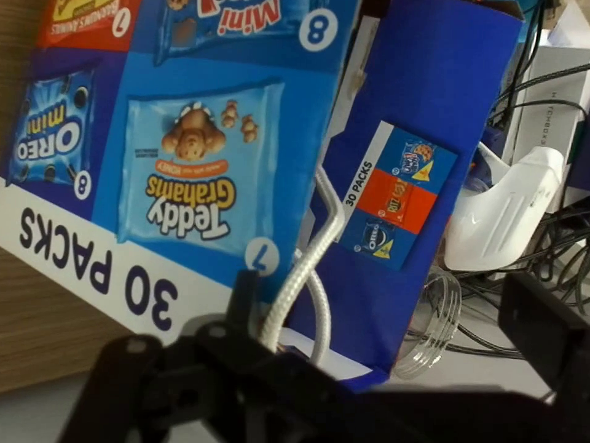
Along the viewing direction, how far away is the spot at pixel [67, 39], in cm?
Somewhere near 24.0 cm.
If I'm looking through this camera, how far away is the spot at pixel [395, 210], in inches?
Looks like 9.8 in.
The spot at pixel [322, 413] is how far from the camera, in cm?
Maybe 8.0 cm.
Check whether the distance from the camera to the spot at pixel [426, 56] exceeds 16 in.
nope
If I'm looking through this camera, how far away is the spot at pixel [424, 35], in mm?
I'd say 228 mm.
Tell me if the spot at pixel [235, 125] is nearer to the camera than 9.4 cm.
nope
